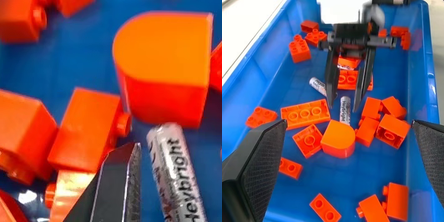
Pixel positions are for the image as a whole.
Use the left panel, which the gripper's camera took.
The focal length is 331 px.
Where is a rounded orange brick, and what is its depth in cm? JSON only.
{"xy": [163, 64], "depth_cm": 12.6}
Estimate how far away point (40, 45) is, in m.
0.178
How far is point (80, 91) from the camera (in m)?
0.141
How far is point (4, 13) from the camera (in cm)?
16.9
